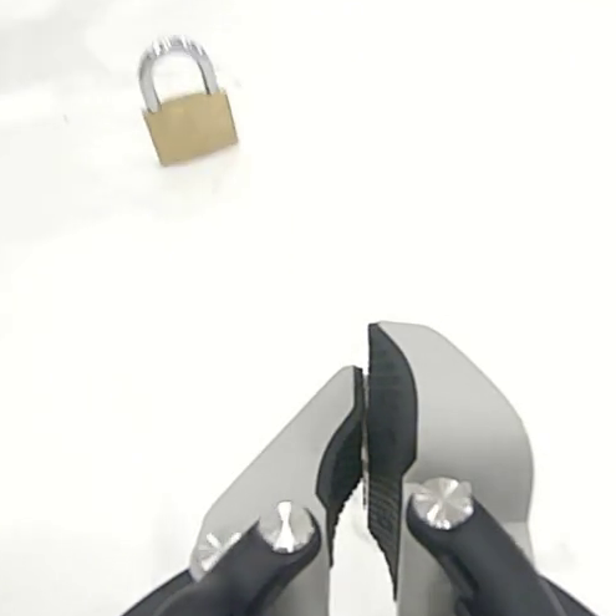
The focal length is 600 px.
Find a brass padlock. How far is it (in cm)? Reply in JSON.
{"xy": [196, 126], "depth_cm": 33.3}
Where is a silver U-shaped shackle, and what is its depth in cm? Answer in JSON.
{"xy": [146, 76], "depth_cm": 34.1}
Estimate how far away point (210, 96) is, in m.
0.329
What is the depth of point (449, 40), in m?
0.385
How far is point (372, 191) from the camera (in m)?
0.313
